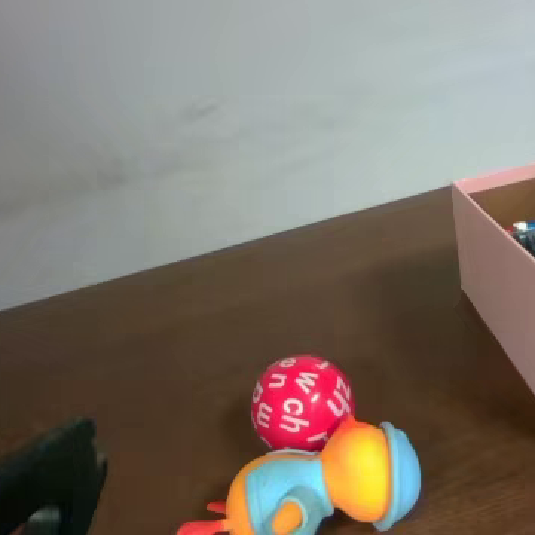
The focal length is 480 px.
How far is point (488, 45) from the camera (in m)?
0.584
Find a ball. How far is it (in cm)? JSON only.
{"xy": [302, 400], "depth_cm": 28.8}
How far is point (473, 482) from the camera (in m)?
0.272
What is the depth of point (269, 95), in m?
0.566
